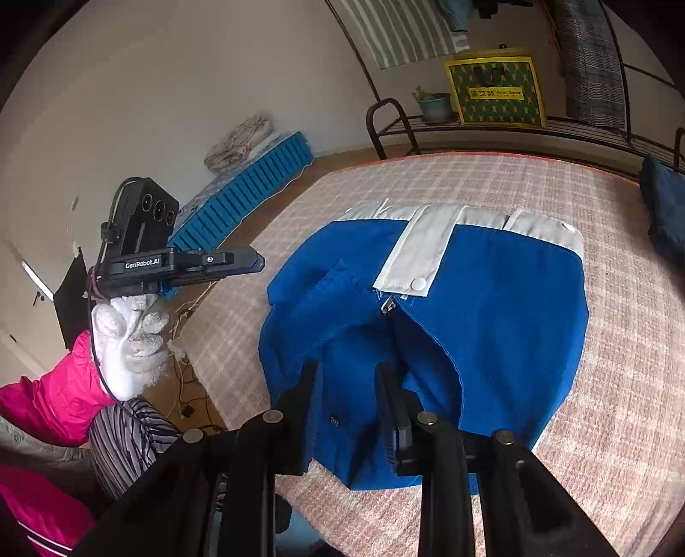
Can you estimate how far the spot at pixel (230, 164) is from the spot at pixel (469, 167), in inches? Roughly 82.1 inches
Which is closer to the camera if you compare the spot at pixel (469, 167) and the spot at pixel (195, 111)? The spot at pixel (469, 167)
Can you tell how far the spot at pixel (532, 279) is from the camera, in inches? Roughly 6.7 inches
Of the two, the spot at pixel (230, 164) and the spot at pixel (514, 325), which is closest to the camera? The spot at pixel (514, 325)
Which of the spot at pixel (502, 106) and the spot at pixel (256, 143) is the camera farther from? The spot at pixel (256, 143)
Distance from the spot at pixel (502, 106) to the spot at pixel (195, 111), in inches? Roughly 92.2 inches
